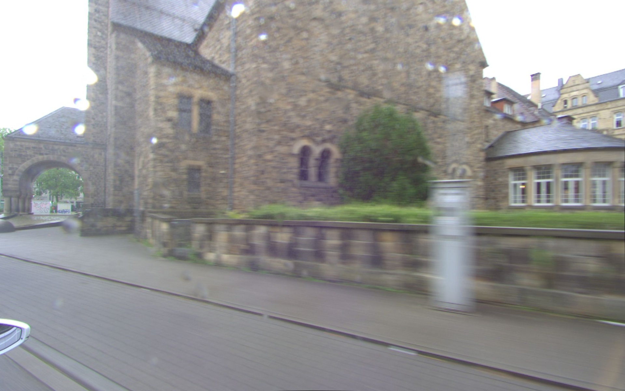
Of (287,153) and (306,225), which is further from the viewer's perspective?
(287,153)

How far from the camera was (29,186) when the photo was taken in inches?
1248

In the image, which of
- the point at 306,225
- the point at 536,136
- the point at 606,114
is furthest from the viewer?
the point at 606,114

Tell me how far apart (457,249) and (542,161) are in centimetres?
2103

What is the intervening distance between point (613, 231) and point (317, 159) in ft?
33.7

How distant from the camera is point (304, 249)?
20.9 ft

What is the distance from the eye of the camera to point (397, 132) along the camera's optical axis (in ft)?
40.1

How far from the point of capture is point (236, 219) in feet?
24.1

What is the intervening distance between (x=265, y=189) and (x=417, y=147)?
6.09 m

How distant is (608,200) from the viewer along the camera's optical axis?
19498 millimetres

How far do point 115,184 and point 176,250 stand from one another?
438 inches

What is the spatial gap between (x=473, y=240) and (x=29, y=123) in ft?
121

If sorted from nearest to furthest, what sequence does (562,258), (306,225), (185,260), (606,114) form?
(562,258), (306,225), (185,260), (606,114)

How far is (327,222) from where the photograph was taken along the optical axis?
6076 millimetres

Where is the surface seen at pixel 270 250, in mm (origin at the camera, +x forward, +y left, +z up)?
(6931, 933, -1011)

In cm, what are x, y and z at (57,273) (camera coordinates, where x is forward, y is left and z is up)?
(692, 553, -149)

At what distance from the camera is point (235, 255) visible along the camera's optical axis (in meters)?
7.35

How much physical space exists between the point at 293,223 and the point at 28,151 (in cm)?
3200

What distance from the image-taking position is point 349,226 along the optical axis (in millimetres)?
5852

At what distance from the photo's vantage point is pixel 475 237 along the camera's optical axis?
4783 mm

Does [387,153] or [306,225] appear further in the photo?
[387,153]

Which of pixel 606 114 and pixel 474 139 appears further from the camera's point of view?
pixel 606 114

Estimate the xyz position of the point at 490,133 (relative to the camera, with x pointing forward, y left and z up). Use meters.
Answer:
(25.93, -14.41, 5.32)
